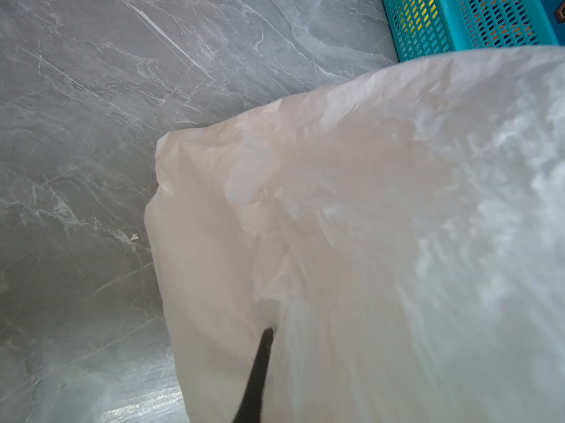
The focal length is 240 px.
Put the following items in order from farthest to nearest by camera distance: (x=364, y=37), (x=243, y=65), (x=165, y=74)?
1. (x=364, y=37)
2. (x=243, y=65)
3. (x=165, y=74)

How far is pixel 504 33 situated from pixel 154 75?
627mm

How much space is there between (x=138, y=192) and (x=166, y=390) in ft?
0.60

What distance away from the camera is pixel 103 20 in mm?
276

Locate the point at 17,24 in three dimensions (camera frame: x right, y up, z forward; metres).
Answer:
(-0.287, 0.189, 0.245)

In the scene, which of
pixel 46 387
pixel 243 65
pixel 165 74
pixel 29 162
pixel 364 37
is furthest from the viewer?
pixel 364 37

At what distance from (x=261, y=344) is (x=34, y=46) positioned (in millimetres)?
372

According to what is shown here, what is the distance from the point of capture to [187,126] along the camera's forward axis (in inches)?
11.10

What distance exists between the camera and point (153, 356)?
225 mm

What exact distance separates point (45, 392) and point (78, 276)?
0.290 feet

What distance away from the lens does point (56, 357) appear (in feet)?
0.67

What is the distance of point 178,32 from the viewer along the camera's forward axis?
12.01 inches

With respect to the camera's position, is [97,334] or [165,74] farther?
[165,74]

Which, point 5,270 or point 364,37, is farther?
point 364,37

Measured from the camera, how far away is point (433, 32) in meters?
0.35

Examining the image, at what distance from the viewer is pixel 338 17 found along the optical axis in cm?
40.9

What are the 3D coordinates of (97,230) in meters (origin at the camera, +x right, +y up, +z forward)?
(-0.183, -0.018, 0.231)

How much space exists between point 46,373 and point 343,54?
517mm

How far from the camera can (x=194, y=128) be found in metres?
0.28

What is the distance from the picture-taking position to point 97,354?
0.21m

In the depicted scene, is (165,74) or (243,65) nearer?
(165,74)

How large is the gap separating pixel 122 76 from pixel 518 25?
26.21 inches

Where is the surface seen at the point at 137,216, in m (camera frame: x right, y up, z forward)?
(-0.151, -0.005, 0.245)
